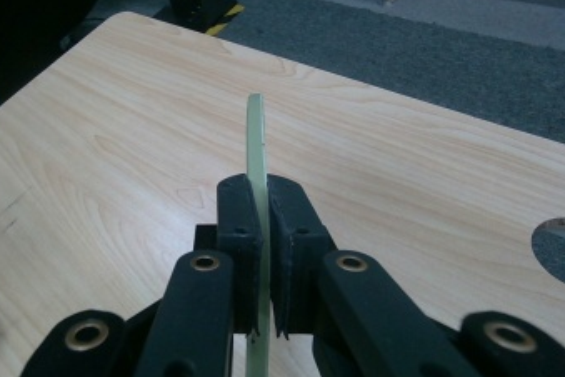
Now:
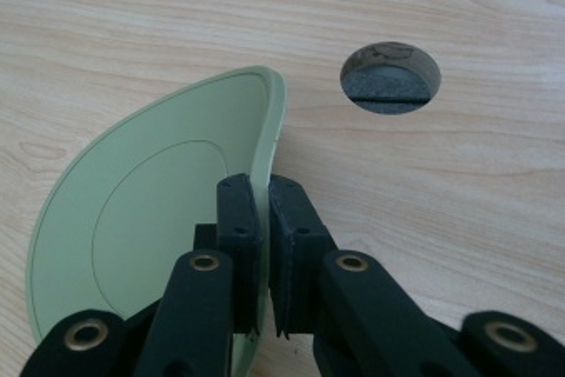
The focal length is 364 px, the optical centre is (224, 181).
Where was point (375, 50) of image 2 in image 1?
[562, 222]
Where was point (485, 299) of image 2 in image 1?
out of view
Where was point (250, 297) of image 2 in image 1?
on the gripper
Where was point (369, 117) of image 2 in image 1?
[561, 287]
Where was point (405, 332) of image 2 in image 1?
on the gripper
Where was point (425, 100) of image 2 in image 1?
out of view
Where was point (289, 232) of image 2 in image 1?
on the gripper
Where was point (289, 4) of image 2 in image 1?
[478, 159]
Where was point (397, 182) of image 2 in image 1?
out of view
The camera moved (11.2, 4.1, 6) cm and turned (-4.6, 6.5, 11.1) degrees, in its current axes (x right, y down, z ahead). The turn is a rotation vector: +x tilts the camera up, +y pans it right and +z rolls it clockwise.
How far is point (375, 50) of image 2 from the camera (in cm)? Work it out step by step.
Match in image 1: (562, 222)
Lens distortion: small
Without the rotation = (562, 222) rotated by (4.6, -6.5, -11.1) degrees = (491, 134)
Parallax in x = 491 - 375 = 116 px
Pixels from centre = 491 - 224 = 267 px
Depth = (focal length × move right - pixels from centre × move ahead) / parallax = (364 × 11.2 - 267 × 6) / 116 = (4076.8 - 1602) / 116 = 2474.8 / 116 = 21.3 cm
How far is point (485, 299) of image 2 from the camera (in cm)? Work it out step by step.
Match in image 1: out of view, so can't triangulate
Depth ≈ 13.9 cm
